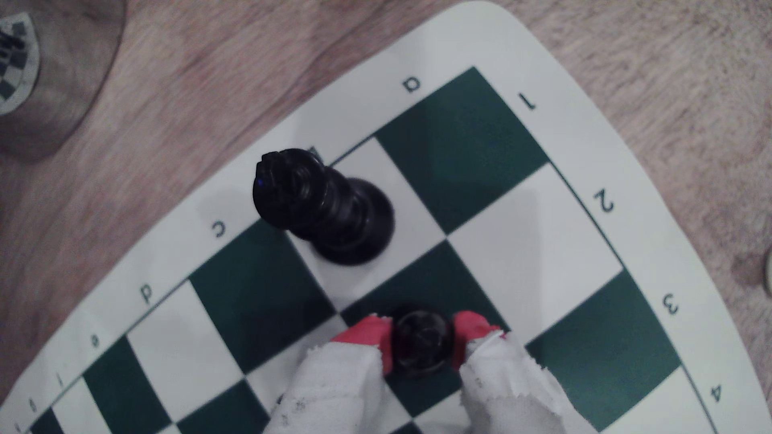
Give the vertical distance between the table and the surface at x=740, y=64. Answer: 0.000 meters.
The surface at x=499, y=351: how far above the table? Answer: 0.036 meters.
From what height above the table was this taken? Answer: 0.137 meters.
